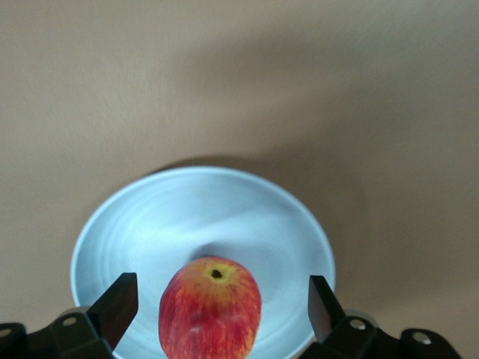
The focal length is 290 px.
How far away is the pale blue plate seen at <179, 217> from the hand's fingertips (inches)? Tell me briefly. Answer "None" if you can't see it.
About 3.0 inches from the pale blue plate seen at <179, 217>.
